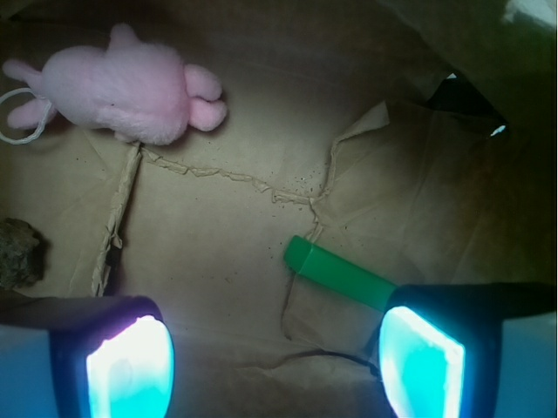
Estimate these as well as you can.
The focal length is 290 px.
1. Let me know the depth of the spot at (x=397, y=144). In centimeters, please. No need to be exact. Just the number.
16
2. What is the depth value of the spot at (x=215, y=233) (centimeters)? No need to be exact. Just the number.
17
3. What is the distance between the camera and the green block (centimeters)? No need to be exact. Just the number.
14
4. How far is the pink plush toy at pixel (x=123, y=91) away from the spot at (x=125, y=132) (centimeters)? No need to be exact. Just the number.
2
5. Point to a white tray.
White tray not found.
